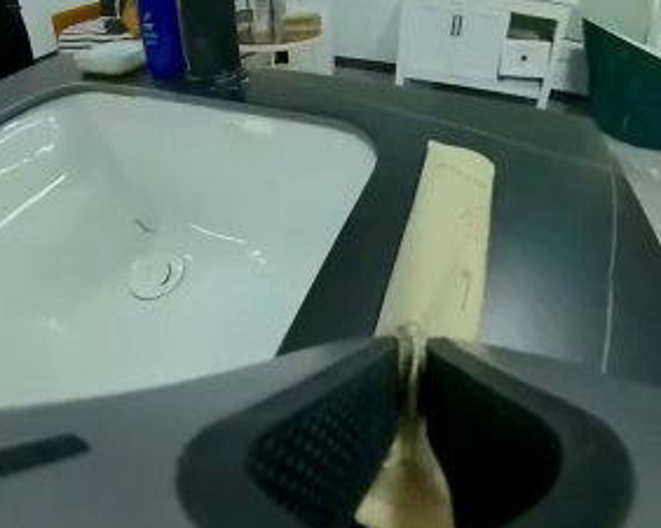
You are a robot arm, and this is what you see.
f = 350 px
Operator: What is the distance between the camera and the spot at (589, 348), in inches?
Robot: I'd say 5.5 inches.
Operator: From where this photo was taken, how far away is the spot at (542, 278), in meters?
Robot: Looks like 0.168 meters.
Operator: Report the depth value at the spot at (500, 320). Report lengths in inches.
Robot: Looks like 6.2 inches.
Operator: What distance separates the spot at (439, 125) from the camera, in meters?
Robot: The spot at (439, 125) sits about 0.277 meters away.
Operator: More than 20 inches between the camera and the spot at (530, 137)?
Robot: no
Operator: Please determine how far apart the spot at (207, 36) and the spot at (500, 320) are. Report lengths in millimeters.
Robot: I get 354 millimeters.
